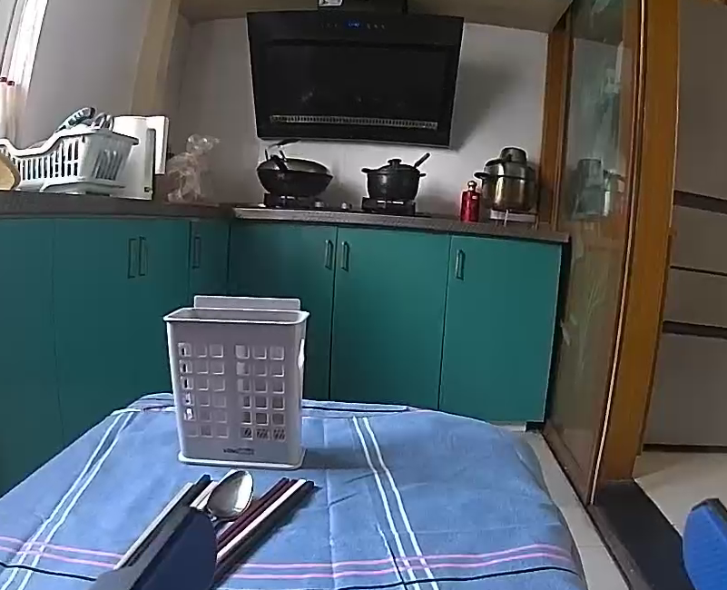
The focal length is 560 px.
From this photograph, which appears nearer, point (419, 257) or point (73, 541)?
point (73, 541)

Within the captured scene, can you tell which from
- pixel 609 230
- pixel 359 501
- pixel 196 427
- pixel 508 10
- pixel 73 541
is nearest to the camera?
pixel 73 541

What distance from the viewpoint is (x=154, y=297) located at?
1.558 meters

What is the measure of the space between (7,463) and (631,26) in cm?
195.6

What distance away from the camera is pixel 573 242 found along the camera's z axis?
203.7cm

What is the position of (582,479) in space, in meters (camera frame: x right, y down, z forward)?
(0.674, 0.573, 1.583)

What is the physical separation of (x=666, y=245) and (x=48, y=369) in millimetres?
1659

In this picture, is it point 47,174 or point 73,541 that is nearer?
point 73,541

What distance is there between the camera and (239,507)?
476 millimetres

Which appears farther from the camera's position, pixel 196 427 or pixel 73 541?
pixel 196 427

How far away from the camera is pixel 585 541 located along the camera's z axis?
1.303m

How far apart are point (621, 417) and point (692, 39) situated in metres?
1.490

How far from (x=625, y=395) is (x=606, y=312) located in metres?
0.258

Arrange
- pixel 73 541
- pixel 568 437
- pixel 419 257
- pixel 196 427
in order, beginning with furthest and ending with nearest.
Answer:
pixel 419 257
pixel 568 437
pixel 196 427
pixel 73 541

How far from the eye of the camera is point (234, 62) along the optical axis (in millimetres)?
2599

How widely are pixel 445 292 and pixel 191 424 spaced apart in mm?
1618

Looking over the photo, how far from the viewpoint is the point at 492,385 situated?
7.009ft

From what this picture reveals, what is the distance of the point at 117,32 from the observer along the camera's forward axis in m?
1.998

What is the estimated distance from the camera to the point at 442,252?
209.3 cm

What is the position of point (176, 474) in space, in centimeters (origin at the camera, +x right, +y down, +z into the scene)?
(-20.3, 18.2, 55.0)

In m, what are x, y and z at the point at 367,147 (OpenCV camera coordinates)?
(0.004, -0.689, 2.566)

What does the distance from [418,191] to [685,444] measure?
1.631m

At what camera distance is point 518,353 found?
211.1 cm
